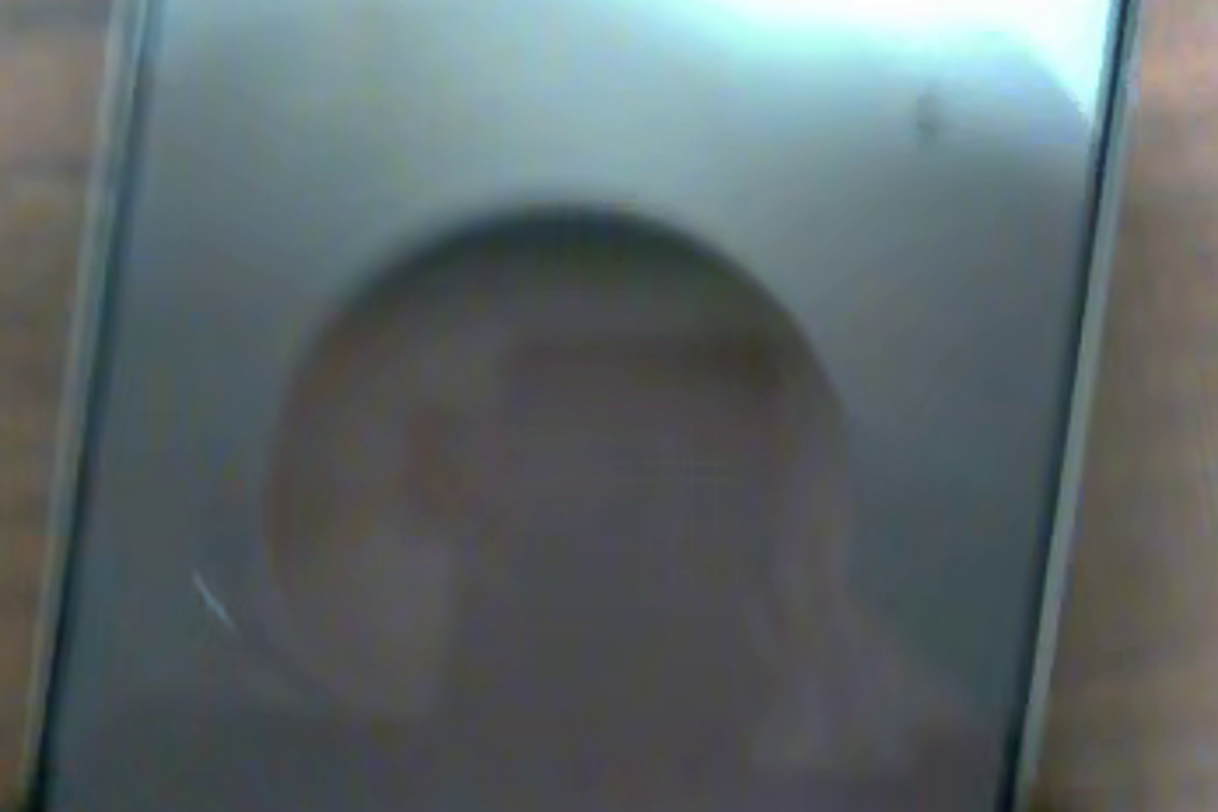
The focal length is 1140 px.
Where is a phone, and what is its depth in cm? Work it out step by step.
Pixel: (607, 211)
Edges: (67, 443), (1061, 558)
Span in pixels = sqrt((1061 - 67)^2 + (558 - 443)^2) = 1001 px
Real span ≈ 7.6 cm
Distance from the camera = focal length * real span / span in pixels = 1140 * 7.6 / 1001 = 8.7 cm
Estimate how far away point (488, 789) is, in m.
0.086
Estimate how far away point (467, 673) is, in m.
0.085
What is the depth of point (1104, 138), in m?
0.083
